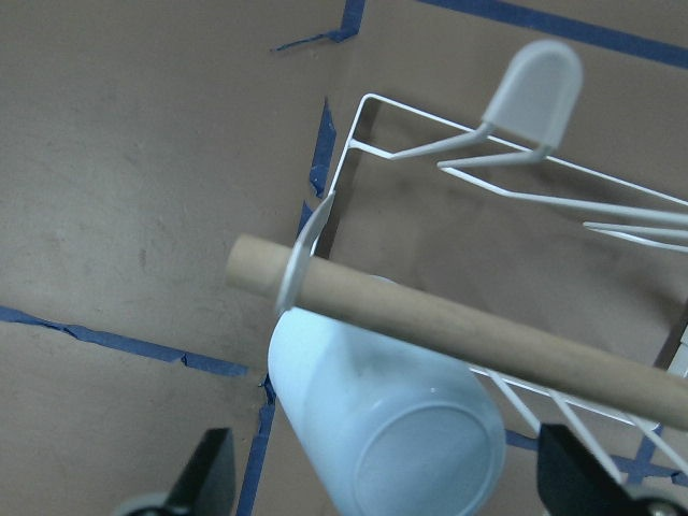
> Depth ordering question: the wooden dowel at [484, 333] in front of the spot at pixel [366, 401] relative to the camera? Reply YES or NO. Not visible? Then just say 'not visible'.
YES
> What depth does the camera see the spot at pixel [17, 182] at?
29.4 cm
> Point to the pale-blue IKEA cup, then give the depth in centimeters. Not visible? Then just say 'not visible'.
[366, 414], 14.4 cm
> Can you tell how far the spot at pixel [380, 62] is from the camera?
27.2 cm
